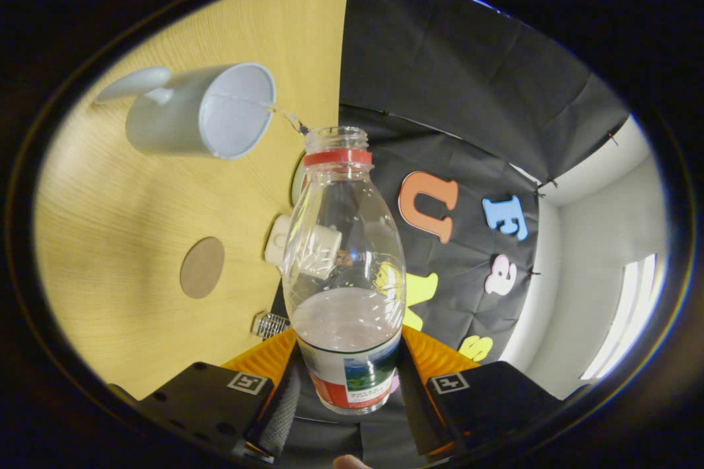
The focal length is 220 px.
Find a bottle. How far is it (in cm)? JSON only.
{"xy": [345, 261], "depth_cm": 8.9}
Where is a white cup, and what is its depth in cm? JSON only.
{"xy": [200, 114], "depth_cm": 7.5}
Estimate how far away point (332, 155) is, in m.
0.089
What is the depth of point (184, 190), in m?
0.200
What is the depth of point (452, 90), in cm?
65.6
